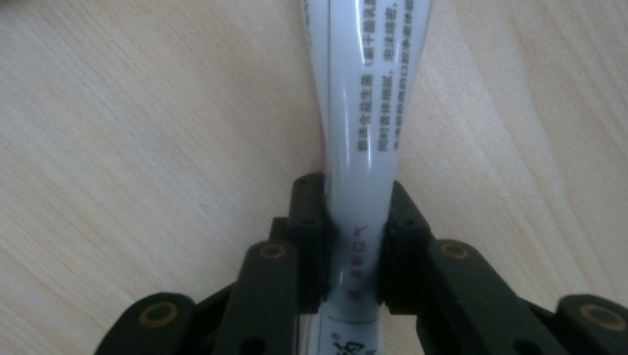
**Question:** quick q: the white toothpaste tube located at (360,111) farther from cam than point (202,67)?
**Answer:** No

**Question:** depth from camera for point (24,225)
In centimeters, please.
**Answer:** ~11.9cm

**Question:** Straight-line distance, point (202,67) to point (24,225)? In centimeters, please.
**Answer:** ~9.2cm

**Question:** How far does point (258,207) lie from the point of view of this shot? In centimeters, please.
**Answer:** ~11.5cm

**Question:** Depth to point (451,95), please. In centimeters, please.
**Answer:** ~10.0cm

